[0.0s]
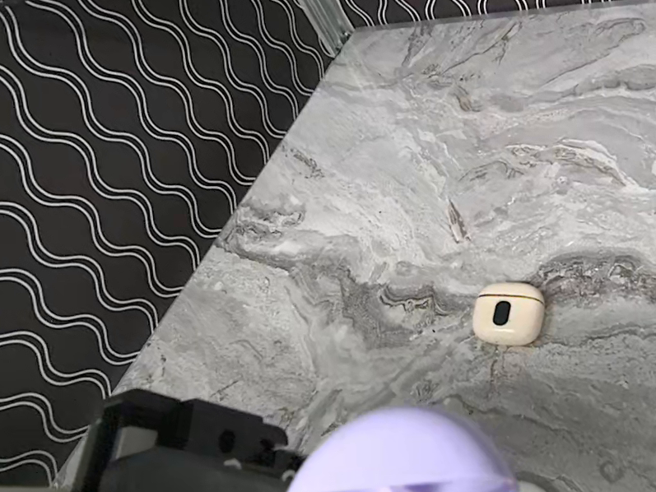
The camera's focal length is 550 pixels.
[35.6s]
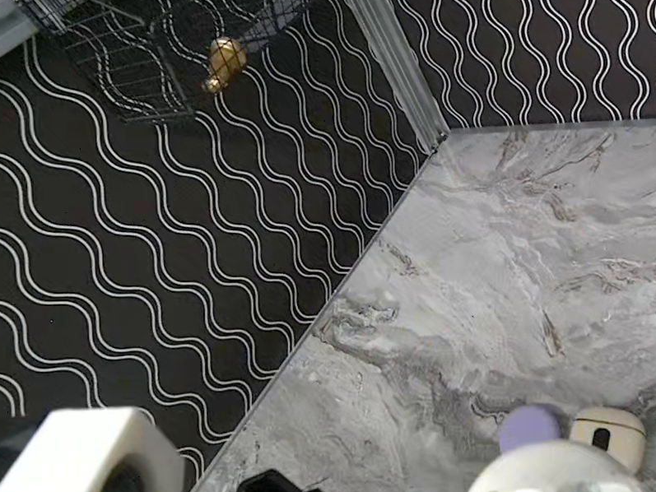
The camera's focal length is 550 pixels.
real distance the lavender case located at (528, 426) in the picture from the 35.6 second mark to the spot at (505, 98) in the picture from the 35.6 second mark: 0.489 metres.
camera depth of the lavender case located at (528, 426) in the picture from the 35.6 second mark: 0.408 metres.
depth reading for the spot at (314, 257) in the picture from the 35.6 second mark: 0.759 metres.
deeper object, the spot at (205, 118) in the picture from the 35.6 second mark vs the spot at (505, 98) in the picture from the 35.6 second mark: The spot at (505, 98) in the picture from the 35.6 second mark.
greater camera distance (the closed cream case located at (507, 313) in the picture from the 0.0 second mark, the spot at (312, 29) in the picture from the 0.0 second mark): The spot at (312, 29) in the picture from the 0.0 second mark.
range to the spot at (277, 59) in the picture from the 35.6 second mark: 0.707 metres.
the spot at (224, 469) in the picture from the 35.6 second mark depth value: 0.603 metres.
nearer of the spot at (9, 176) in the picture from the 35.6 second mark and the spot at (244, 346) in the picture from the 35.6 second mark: The spot at (9, 176) in the picture from the 35.6 second mark.
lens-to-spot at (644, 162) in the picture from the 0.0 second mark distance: 0.418 metres.
